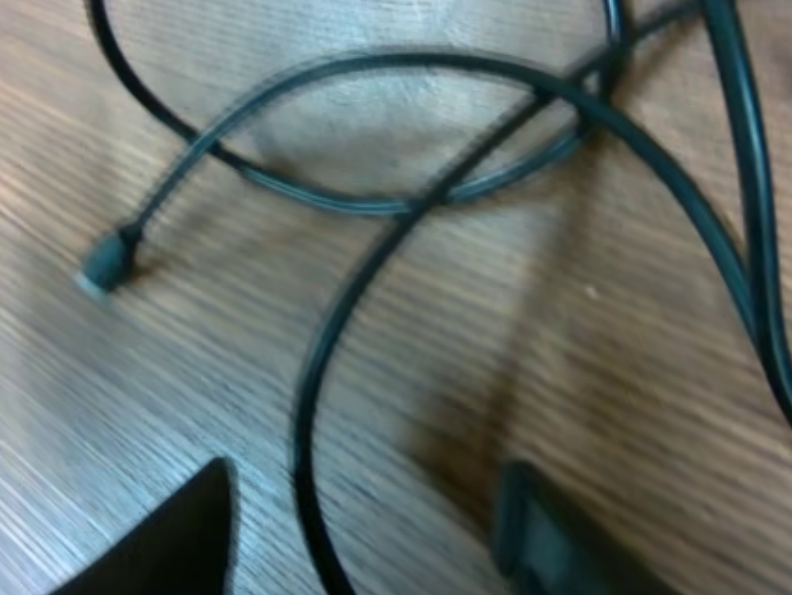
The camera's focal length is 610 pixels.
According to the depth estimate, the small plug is 0.147 metres from the camera.
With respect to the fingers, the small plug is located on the left.
